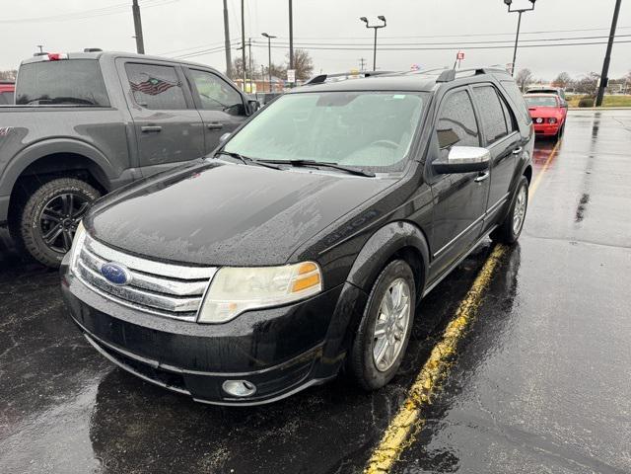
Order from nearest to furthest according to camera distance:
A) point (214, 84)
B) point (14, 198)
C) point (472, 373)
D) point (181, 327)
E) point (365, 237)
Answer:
point (181, 327)
point (365, 237)
point (472, 373)
point (14, 198)
point (214, 84)

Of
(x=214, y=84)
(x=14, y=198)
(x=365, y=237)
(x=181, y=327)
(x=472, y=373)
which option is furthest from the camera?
(x=214, y=84)

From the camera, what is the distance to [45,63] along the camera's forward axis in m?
5.14

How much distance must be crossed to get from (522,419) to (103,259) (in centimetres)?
234

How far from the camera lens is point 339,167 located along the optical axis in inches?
118

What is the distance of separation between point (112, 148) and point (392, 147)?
3002 mm

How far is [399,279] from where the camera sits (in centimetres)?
274

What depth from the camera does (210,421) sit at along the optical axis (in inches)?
99.4

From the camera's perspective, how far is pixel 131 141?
4.83m

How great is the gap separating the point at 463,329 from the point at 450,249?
603mm

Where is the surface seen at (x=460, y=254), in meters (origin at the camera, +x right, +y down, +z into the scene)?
(1.16, 0.14, 3.76)

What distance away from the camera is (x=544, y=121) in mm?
14703

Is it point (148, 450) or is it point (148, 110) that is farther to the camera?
point (148, 110)

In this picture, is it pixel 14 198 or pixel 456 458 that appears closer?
pixel 456 458

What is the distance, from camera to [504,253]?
5.09 m

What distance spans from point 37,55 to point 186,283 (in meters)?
4.57

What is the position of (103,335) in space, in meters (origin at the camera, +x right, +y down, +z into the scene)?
(-1.05, 0.49, 2.33)

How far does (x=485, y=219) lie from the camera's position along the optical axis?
414 cm

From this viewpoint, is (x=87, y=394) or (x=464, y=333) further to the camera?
(x=464, y=333)

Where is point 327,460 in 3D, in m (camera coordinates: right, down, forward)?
(0.06, 1.07, 2.25)

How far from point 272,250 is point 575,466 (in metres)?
1.74

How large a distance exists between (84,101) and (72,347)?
2787mm

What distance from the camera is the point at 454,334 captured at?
3.41 meters
